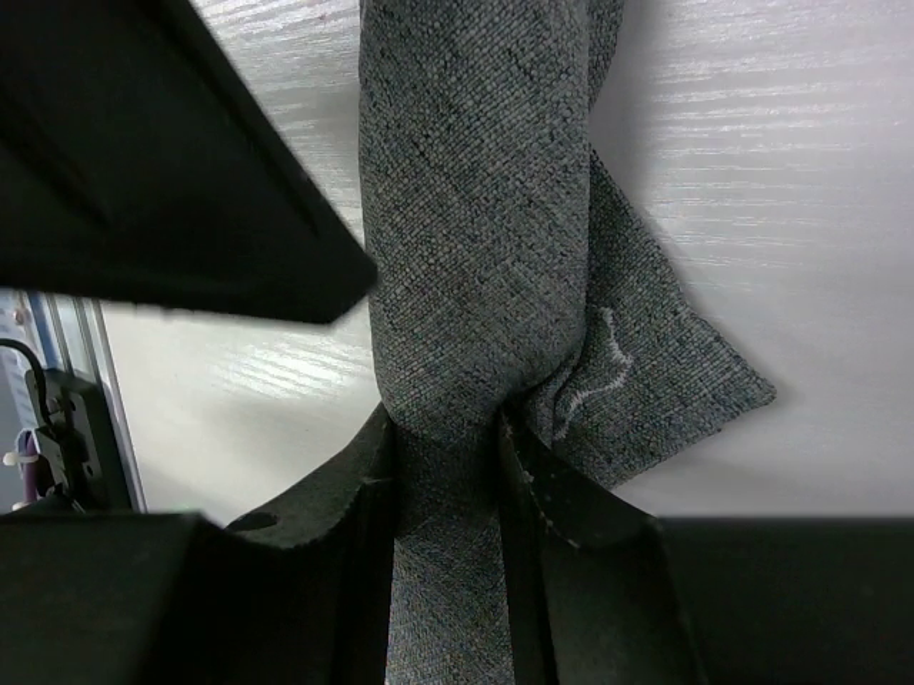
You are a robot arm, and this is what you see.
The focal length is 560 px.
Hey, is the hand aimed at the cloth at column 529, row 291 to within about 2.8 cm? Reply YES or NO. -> NO
